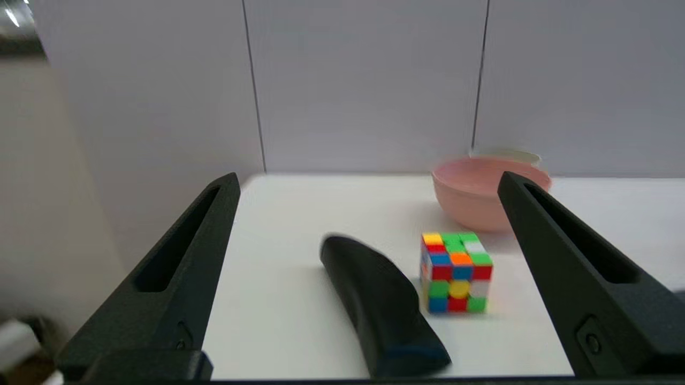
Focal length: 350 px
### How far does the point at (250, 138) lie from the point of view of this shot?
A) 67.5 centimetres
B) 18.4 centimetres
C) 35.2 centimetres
A) 67.5 centimetres

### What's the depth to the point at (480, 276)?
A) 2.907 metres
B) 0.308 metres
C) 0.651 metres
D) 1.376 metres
B) 0.308 metres

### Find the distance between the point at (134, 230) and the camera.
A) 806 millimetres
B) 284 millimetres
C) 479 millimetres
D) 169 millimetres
A) 806 millimetres

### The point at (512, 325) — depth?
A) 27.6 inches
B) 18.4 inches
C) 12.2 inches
C) 12.2 inches

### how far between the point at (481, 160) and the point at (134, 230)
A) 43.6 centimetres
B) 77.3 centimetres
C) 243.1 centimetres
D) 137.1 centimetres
B) 77.3 centimetres

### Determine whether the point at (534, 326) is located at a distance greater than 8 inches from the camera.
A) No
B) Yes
B) Yes

